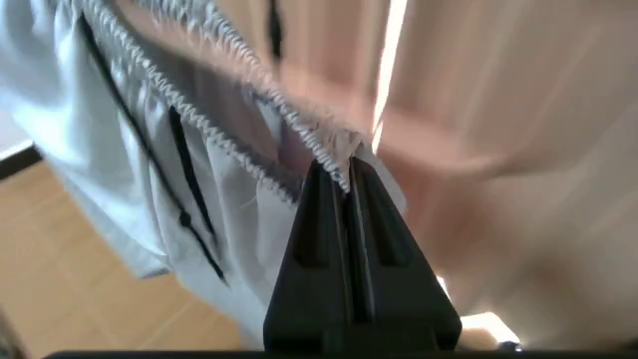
Q: Out of pixel (368,108) and pixel (121,289), which one is the farther away?
A: pixel (121,289)
Q: Out of pixel (288,62) and pixel (138,292), which one is the farther away?
A: pixel (138,292)
Q: Less than 200 cm between the lens and pixel (122,329)? True or false?
A: true
Q: I'd like the distance from the camera to pixel (118,307). In centimeters, please.
A: 110.9 cm
Q: In this picture, how far from the camera is pixel (29,298) (centimeters)?
A: 114.5 cm
Q: For the log: distance between pixel (122,329) and pixel (368,108) (centimeters)?
A: 106.0 cm
